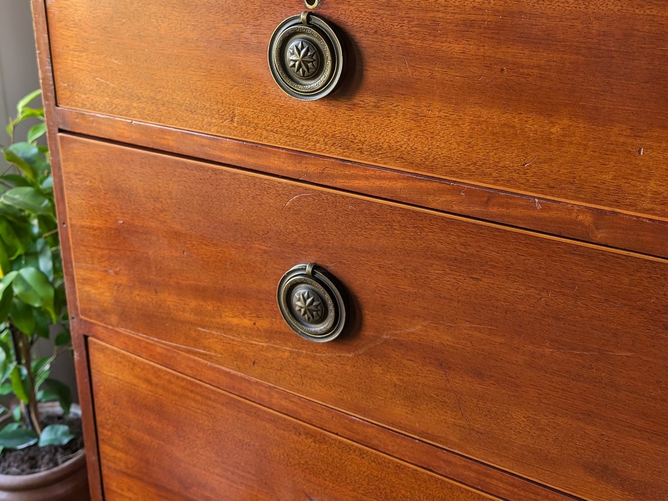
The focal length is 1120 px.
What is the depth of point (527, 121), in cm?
76.4
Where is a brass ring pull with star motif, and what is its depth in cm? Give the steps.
Location: (306, 57)
Edges: (297, 15), (313, 98)
Size in the image = √((313 − 297)² + (98 − 15)²) = 85 px
True size ≈ 6.1 cm
Depth = focal length × true size / size in the image = 1120 × 6.1 / 85 = 80.4 cm
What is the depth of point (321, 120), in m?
0.838
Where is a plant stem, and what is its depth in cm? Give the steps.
Location: (26, 364)
Edges: (14, 328), (37, 435)
Size in the image = √((37 − 14)² + (435 − 328)²) = 109 px
True size ≈ 12.2 cm
Depth = focal length × true size / size in the image = 1120 × 12.2 / 109 = 125.4 cm
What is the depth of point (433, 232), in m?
0.814
